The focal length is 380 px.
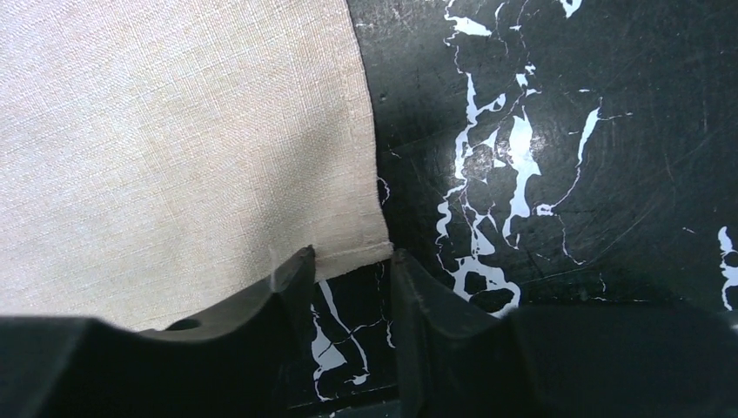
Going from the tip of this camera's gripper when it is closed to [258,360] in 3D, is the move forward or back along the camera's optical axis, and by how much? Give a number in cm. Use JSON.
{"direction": "back", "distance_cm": 7.5}

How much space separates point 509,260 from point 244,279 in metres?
0.110

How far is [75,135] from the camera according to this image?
0.147 meters

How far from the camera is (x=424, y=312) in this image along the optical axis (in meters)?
0.082

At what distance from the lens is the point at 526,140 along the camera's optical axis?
0.135 m

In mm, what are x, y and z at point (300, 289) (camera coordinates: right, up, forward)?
(-22, -25, 121)

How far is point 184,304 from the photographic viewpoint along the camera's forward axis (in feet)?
0.548

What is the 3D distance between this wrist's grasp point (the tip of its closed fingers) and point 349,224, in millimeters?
13

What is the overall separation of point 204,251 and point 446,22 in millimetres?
128

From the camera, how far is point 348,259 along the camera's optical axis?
15.4 centimetres

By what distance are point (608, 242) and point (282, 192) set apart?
128mm

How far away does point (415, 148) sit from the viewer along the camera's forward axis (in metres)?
0.139

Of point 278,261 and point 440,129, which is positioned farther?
point 278,261

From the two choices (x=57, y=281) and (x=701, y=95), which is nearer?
(x=701, y=95)

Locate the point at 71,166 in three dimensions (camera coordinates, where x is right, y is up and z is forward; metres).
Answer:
(-0.120, 0.019, 0.151)

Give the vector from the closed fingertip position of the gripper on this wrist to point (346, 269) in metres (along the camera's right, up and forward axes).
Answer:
(-0.002, -0.006, 0.007)

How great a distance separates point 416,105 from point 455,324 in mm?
85

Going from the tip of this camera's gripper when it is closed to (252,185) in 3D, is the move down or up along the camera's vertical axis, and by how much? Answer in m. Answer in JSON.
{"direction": "up", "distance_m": 0.028}

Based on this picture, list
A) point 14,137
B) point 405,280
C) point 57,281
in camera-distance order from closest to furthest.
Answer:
point 405,280 < point 14,137 < point 57,281

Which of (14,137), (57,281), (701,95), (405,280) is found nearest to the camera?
(405,280)

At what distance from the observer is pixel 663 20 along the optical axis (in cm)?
12.1

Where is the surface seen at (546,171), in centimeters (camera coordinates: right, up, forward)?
(6.5, 1.5, 13.8)

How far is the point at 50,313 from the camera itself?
6.85 inches

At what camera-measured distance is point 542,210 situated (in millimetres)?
143

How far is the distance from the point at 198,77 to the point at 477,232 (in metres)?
0.119

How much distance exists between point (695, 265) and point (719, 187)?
0.101ft

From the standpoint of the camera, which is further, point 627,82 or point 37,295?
point 37,295
